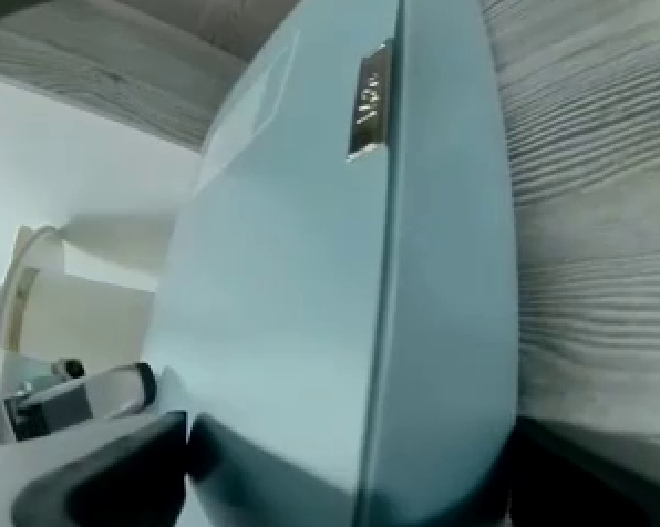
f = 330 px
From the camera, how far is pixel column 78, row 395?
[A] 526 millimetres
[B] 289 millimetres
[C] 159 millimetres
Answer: C
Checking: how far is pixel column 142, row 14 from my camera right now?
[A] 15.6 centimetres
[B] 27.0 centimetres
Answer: B
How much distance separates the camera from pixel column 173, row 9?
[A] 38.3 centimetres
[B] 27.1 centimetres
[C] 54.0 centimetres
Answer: B
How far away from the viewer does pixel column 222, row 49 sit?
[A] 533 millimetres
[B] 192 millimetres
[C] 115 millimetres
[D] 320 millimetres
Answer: D
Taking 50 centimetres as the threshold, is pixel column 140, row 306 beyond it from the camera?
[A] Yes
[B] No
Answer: A
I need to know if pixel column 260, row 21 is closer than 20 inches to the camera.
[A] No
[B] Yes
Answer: B
